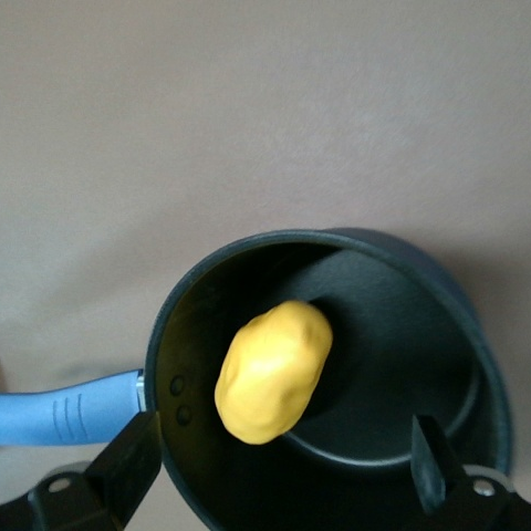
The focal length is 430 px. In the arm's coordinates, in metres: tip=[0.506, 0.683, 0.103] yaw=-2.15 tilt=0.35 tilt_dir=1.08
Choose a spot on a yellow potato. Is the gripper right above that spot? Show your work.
Yellow potato: at (277, 354)
Spot straight below the gripper: (351, 348)
Error right in the picture: about -0.023 m
Error up in the picture: about 0.013 m
Picture right, in the arm's axes = (cos(yaw), sin(yaw)) = (cos(-2.15), sin(-2.15)) = (-0.547, -0.837)
Picture up, in the arm's axes = (-sin(yaw), cos(yaw)) = (0.837, -0.547)
Move = error right * picture right + error up * picture up = -0.023 * (-0.547, -0.837) + 0.013 * (0.837, -0.547) = (0.023, 0.012) m
New position = tip + move = (0.506, 0.683) + (0.023, 0.012) = (0.529, 0.695) m
Distance to move = sqrt(0.023^2 + 0.012^2) = 0.026 m
Lined up (within 0.02 m)? 0.026 >= 0.02, so no
